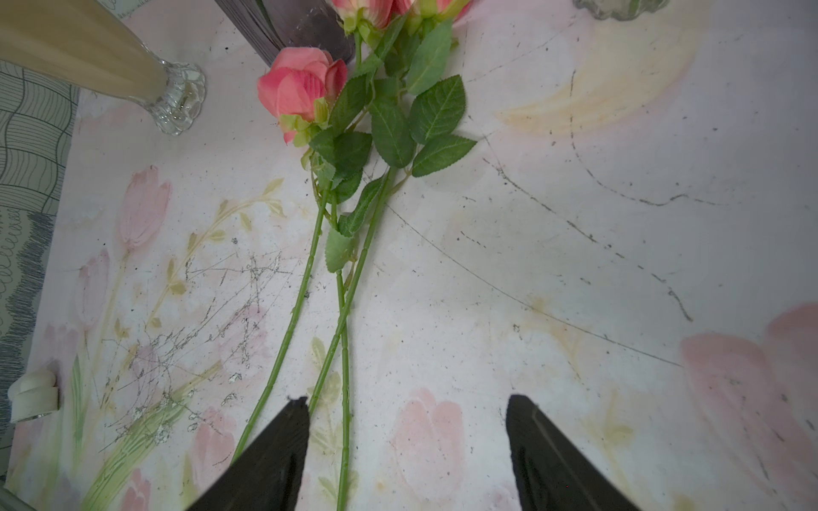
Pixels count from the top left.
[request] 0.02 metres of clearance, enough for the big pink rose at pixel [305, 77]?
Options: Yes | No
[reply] No
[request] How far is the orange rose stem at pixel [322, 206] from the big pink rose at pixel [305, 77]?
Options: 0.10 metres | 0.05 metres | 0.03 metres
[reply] 0.10 metres
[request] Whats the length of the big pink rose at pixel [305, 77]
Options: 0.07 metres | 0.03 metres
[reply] 0.07 metres
